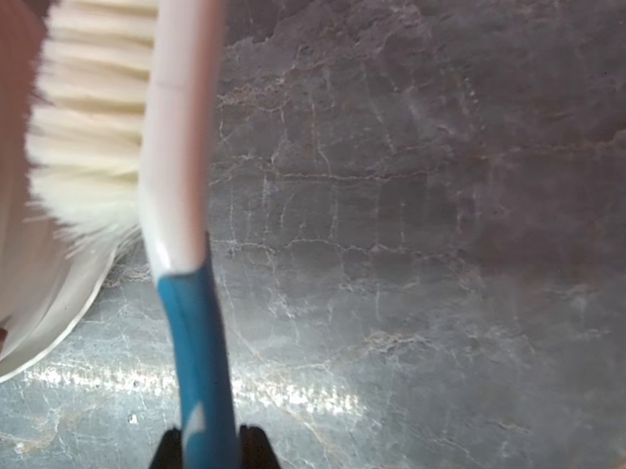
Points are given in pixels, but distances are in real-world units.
The straight-line distance between the point at (624, 453) and the point at (541, 443) is 0.032 meters.
From the lens, the point at (176, 274) is about 0.066 meters away.
The depth of the point at (49, 336) is 0.190 meters.
Measured point to point, the point at (49, 336) and the point at (201, 357) are 0.168 meters apart.
Straight-line distance, the point at (253, 389) to the point at (176, 274): 0.165 meters.
The camera is separated from the point at (541, 443) by 0.227 meters.
The z-distance from the camera to the point at (228, 322) is 0.213 meters.
